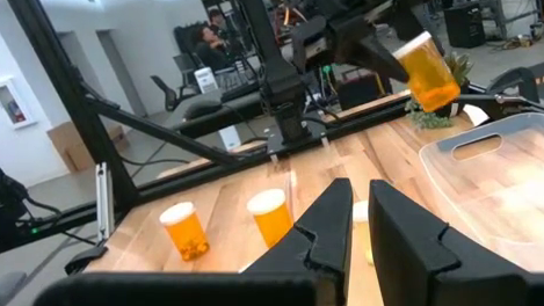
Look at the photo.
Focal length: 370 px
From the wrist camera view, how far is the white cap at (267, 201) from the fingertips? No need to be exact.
The fingertips are 34cm from the white cap at (267, 201).

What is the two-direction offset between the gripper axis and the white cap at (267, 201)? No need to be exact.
The alignment correction needed for the white cap at (267, 201) in the tool frame is 8cm to the left and 18cm down.

